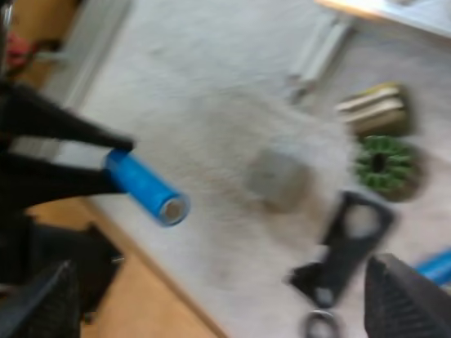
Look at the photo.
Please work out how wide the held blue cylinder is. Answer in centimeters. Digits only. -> 1.5
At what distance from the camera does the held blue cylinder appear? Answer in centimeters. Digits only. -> 23.9
